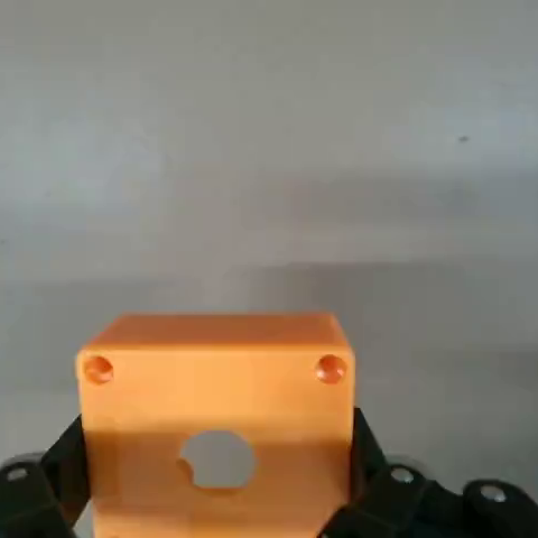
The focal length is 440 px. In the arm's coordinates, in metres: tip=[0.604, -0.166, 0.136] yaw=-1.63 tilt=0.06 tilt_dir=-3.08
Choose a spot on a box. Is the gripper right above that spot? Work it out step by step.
Box: at (216, 404)
Going straight down, the gripper lands at: (239, 312)
Offset right in the image ≈ 0.000 m
Offset up in the image ≈ 0.022 m (measured parallel to the ground, though from here the point appears below the landing spot)
Image right, in the arm's axes = (cos(yaw), sin(yaw)) = (cos(-1.63), sin(-1.63)) = (-0.059, -0.998)
Image up, in the arm's axes = (-sin(yaw), cos(yaw)) = (0.998, -0.059)
Move = offset right × image right + offset up × image up = 0.000 × (-0.059, -0.998) + 0.022 × (0.998, -0.059) = (0.022, -0.001) m
Target = tip + move = (0.604, -0.166) + (0.022, -0.001) = (0.626, -0.167) m
Distance to move = √(0.022² + (-0.001)²) = 0.022 m
Lined up (within 0.02 m)? 0.022 ≥ 0.02, so no
